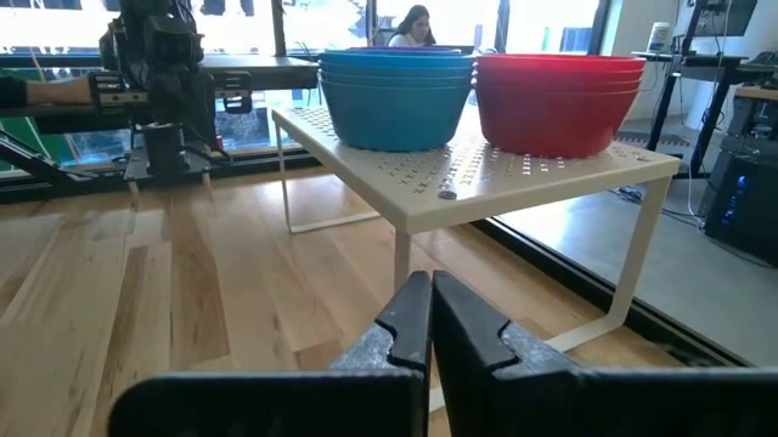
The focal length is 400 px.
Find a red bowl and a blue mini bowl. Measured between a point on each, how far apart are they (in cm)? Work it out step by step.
Red bowl: at (539, 123), depth ≈ 27.3 cm
Blue mini bowl: at (336, 56), depth ≈ 27.1 cm
Gap in the image plane ≈ 14.8 cm
Depth gap = 27.3 − 27.1 = 0.2 cm
Straight-line distance = √(gap in the image plane² + depth gap²) = √(14.8² + 0.2²) = 14.8 cm
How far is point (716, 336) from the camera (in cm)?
140.3
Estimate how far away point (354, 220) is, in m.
0.539
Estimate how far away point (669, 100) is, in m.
3.294
